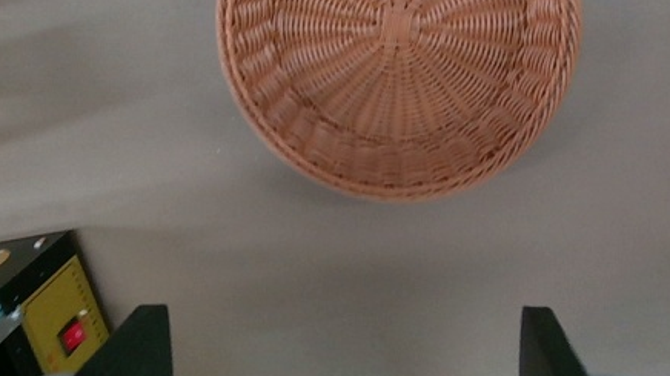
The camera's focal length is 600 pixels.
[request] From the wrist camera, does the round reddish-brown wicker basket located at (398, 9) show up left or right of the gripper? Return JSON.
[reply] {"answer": "right"}
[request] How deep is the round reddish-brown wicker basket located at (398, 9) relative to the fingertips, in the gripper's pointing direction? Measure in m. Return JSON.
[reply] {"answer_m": 0.373}
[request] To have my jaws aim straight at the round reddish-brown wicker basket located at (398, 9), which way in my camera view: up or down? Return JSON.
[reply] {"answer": "up"}
